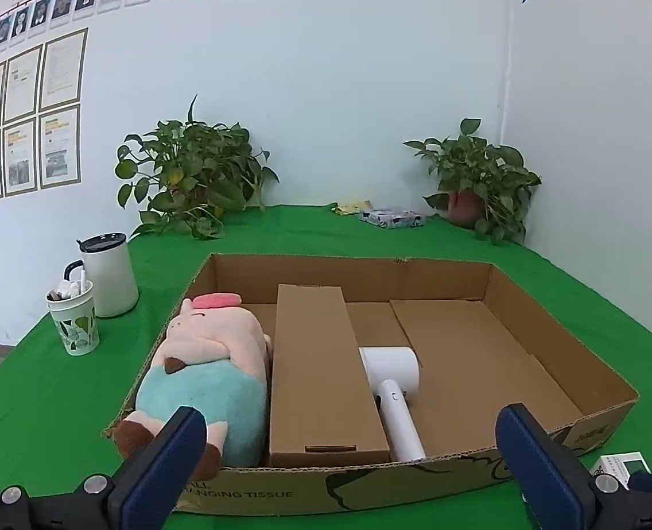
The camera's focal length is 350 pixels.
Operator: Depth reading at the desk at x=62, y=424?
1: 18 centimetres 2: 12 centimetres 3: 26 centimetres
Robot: 3
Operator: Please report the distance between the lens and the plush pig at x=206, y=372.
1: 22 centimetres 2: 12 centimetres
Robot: 1
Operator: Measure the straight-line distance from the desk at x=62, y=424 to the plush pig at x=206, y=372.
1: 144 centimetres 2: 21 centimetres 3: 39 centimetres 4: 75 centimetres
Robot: 2
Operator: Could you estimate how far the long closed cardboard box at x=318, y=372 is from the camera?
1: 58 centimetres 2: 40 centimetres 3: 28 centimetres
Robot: 3
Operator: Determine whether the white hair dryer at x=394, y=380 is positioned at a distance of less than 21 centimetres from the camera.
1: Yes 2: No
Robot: 2
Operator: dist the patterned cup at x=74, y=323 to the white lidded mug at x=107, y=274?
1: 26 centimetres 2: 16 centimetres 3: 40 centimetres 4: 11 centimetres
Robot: 4
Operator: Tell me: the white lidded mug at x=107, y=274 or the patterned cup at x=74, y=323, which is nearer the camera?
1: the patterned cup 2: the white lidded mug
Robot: 1
